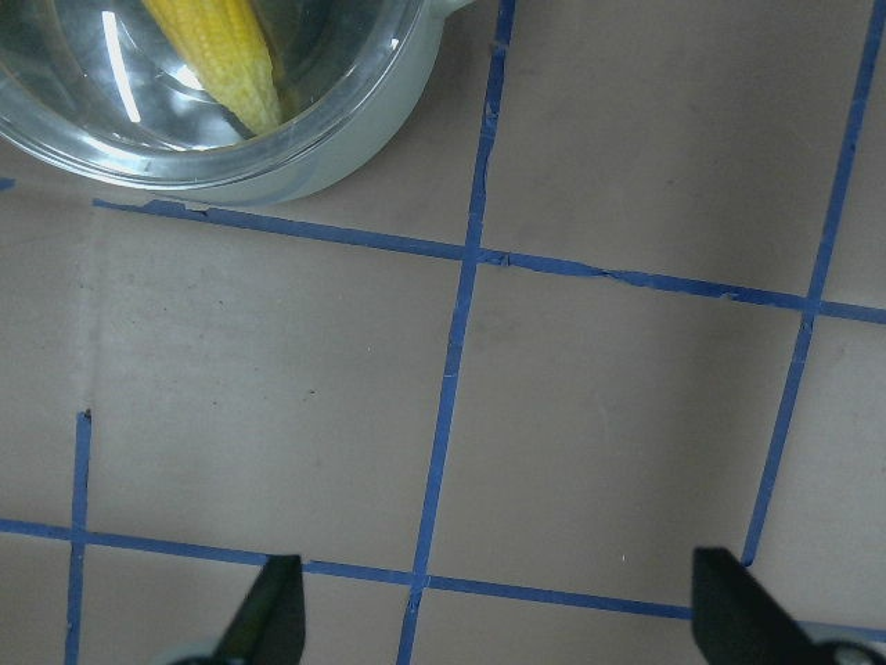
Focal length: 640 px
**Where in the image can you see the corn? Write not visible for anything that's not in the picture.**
<222, 50>

